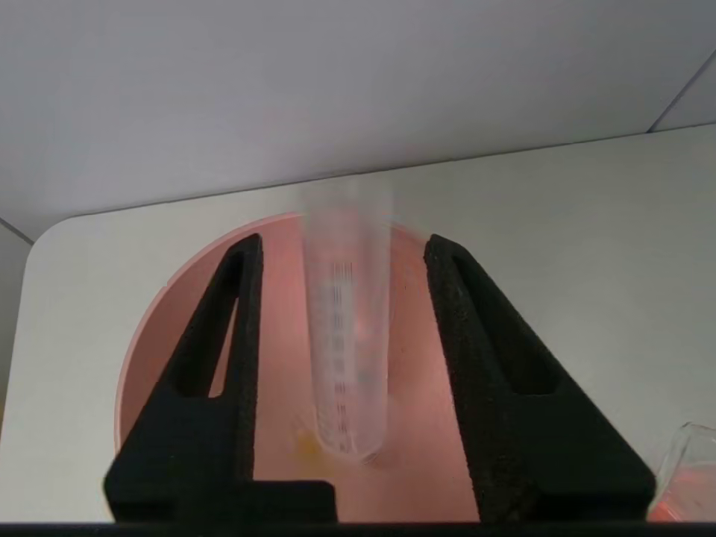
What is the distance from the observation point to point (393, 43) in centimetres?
21.0

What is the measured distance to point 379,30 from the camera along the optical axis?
0.20 metres

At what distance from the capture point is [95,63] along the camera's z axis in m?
0.19

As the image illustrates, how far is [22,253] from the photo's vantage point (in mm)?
311

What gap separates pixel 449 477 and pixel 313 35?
0.19m

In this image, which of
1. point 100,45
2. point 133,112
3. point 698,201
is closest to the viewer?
point 100,45

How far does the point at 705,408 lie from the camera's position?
0.25 meters

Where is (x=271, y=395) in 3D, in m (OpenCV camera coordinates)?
(-0.043, 0.063, 0.235)

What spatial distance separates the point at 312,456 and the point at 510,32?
0.699 feet

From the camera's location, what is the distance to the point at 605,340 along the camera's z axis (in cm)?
26.3

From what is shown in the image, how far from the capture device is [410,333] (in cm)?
22.7

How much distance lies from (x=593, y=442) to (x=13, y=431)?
29.0 cm

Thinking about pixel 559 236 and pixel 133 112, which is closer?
pixel 133 112

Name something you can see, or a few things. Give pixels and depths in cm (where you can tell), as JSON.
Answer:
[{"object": "pink bowl", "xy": [422, 418], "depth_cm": 22.2}, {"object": "clear graduated test tube", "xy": [347, 358]}, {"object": "container", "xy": [713, 478], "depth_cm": 23.8}]

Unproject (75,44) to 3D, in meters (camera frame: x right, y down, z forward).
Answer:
(-0.111, -0.089, 0.177)

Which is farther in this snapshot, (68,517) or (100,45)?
(68,517)

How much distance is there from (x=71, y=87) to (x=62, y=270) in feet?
0.42

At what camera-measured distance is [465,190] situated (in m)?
0.29
